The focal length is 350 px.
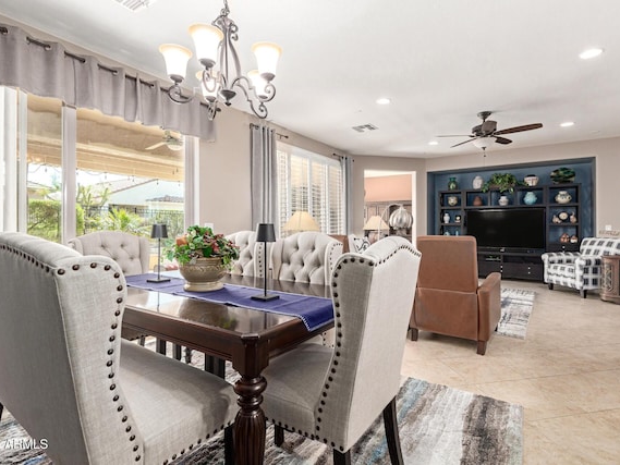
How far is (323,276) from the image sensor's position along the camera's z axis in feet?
7.07

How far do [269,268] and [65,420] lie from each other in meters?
1.62

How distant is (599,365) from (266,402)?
2.81m

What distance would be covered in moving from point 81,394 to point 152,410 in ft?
1.00

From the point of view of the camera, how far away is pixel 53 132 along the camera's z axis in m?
2.85

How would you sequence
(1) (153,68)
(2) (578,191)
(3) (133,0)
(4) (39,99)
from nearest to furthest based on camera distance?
(3) (133,0)
(4) (39,99)
(1) (153,68)
(2) (578,191)

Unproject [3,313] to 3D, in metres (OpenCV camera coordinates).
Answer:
(-0.85, 0.22, 1.00)

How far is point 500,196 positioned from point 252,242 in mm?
6172

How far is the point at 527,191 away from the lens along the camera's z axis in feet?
22.3

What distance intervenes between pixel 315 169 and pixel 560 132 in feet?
13.0

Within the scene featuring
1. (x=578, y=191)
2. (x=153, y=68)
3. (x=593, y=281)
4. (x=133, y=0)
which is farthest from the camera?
(x=578, y=191)

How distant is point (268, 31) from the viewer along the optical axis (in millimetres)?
2648

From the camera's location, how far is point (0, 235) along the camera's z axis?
0.98 m

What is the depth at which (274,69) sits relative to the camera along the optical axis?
202 centimetres

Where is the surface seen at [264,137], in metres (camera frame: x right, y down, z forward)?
(-0.61, -1.27, 4.71)

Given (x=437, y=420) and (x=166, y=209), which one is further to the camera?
(x=166, y=209)

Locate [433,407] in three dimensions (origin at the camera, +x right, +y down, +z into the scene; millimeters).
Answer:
(734, 1042, 2067)

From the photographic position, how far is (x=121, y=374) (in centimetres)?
133

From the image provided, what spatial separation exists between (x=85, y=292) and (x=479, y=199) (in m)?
7.64

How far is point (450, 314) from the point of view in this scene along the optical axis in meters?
3.01

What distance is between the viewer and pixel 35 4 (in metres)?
2.38

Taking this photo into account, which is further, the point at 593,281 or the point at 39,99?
the point at 593,281

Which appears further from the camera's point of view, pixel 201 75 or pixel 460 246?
pixel 460 246
